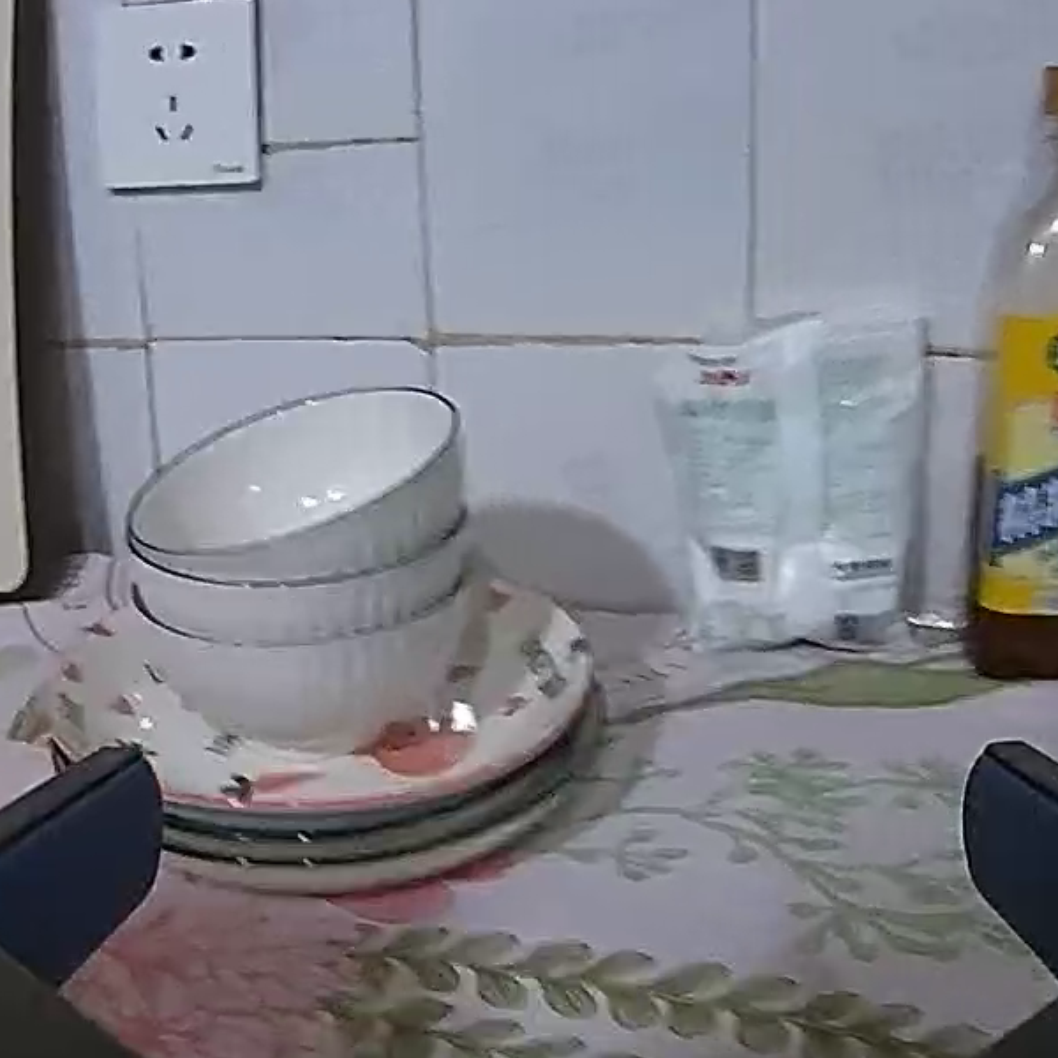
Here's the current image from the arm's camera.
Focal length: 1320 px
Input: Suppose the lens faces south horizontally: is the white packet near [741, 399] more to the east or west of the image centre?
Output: west
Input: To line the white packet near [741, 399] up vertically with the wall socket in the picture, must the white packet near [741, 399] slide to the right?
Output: no
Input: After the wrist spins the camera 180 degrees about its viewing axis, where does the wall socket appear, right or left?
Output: right
